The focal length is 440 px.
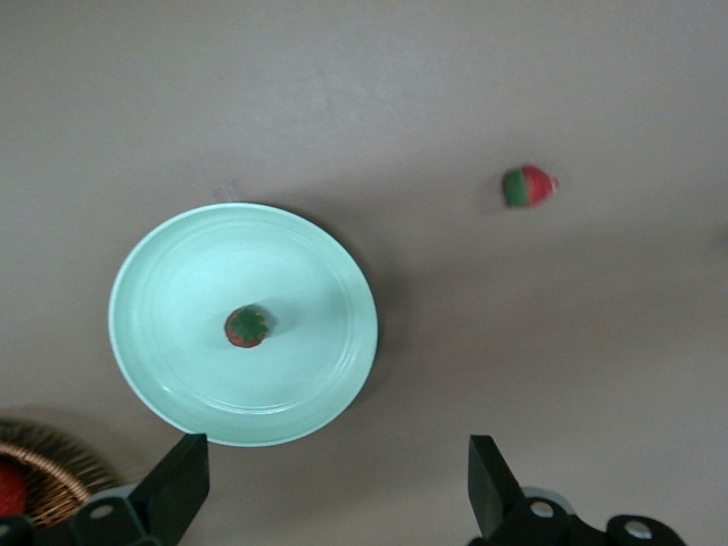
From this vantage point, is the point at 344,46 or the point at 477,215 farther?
the point at 477,215

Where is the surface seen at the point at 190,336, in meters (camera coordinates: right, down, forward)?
(-0.140, 0.046, 0.349)

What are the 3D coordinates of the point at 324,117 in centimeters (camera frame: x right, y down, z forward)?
(-3.1, -11.5, 31.7)

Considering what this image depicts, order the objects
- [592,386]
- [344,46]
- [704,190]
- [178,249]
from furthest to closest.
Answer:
[592,386] > [704,190] > [178,249] > [344,46]

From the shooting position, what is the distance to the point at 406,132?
32.3 cm

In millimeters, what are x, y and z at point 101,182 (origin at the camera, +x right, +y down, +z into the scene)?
(-194, -70, 319)

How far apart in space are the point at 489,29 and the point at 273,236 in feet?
0.699

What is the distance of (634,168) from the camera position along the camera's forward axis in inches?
13.42

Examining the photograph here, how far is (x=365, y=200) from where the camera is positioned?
13.17 inches

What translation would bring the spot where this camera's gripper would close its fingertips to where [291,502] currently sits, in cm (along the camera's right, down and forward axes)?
(-6.0, 14.5, 24.0)

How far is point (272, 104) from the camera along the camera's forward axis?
31.2 centimetres

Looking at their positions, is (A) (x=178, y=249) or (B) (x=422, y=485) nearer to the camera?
(A) (x=178, y=249)

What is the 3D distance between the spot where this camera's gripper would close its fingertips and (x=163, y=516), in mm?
65

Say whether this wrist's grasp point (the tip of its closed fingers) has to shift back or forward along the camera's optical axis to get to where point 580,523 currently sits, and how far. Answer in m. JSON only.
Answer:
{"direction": "back", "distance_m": 0.061}

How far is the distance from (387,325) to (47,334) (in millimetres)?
271

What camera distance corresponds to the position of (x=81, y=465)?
0.378m

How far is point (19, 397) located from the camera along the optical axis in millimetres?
360

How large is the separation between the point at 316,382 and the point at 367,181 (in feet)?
0.546

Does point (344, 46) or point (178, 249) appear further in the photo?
point (178, 249)

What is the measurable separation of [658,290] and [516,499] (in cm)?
33.4

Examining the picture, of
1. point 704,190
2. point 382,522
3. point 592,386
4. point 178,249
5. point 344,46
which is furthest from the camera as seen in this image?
point 382,522

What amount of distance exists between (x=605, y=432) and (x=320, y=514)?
0.277 meters

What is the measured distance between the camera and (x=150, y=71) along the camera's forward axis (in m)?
0.301

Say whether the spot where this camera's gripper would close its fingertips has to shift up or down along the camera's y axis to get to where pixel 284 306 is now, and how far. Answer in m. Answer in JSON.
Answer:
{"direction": "up", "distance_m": 0.040}

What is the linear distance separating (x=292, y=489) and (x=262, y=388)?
0.111 m

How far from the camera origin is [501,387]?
1.265 ft

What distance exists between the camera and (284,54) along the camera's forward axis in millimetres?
304
